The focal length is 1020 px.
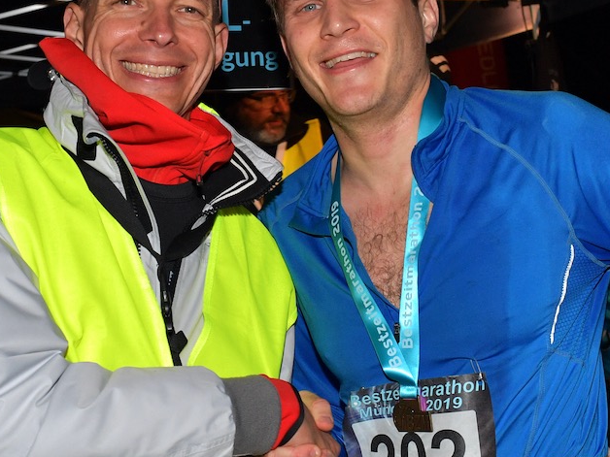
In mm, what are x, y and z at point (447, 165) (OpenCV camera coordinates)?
(293, -130, 2093)

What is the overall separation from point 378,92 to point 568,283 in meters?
0.56

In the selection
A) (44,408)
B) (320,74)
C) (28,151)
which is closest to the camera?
(44,408)

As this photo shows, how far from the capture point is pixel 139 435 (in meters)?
1.56

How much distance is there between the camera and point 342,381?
7.05ft

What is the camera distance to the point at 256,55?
13.2 feet

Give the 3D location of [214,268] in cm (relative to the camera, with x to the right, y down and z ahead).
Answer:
(-18, 8, 204)

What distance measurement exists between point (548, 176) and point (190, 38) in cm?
84

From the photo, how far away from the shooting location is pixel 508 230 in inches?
77.9

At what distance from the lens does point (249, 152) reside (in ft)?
7.24

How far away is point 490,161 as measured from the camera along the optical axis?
2.04m

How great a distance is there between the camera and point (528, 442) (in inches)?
75.4

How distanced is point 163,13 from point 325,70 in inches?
14.8

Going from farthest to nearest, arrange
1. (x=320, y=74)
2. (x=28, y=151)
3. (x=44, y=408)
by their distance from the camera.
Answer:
(x=320, y=74) → (x=28, y=151) → (x=44, y=408)

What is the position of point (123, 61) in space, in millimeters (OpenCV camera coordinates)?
(-391, -361, 2230)

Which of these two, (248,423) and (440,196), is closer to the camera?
(248,423)

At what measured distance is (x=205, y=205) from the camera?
208 cm

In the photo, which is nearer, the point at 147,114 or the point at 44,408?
the point at 44,408

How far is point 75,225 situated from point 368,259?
66 cm

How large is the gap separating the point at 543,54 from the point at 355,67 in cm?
448

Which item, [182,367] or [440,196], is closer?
[182,367]

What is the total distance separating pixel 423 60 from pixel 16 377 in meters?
1.17

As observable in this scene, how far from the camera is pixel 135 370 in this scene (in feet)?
5.37
